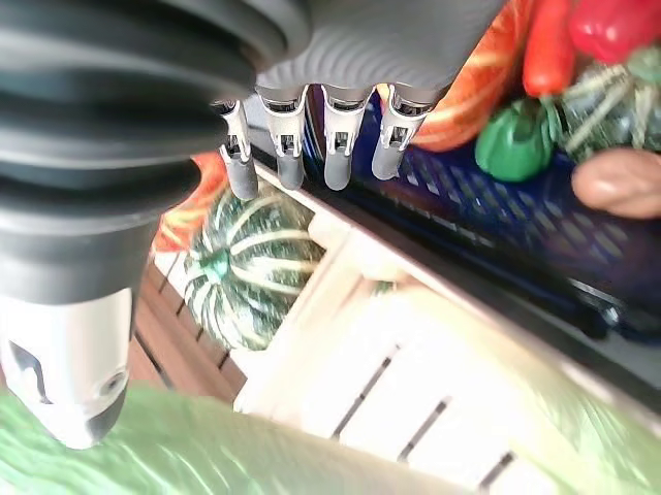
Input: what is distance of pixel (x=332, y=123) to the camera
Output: It's 0.148 metres away.
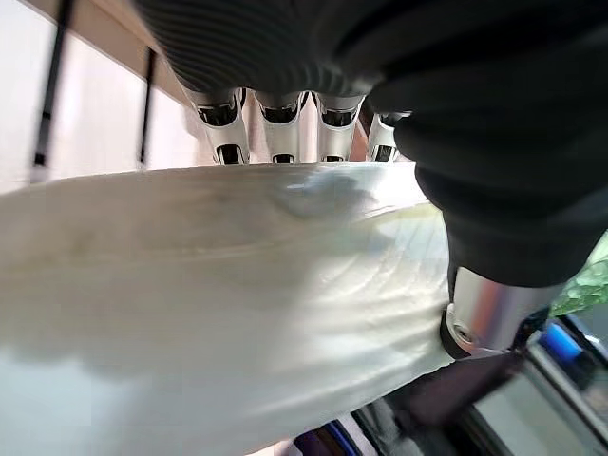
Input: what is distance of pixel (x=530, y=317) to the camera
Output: It's 0.067 metres away.
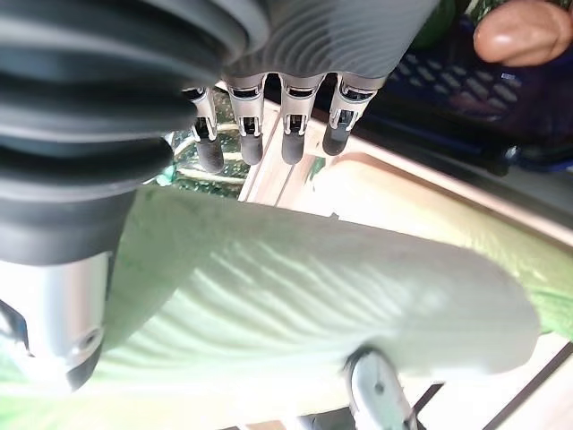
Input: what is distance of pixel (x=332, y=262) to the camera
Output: It's 0.103 metres away.
